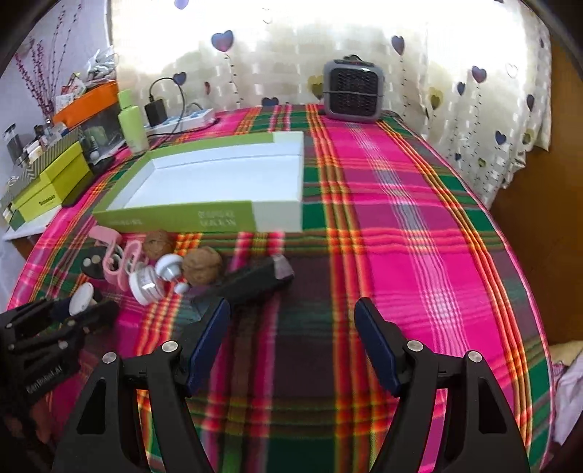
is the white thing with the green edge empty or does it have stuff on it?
Empty

What's the depth to pixel <190, 95>?
approx. 0.509 m

Please tell me the depth of the spot seen at <251, 282> as seen from the camera.
approx. 0.138 m

Which object, pixel <115, 121> or pixel <296, 144>, has more distance to the camera?
pixel <115, 121>

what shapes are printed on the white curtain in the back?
Small dark hearts

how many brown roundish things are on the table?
There are two brown roundish things.

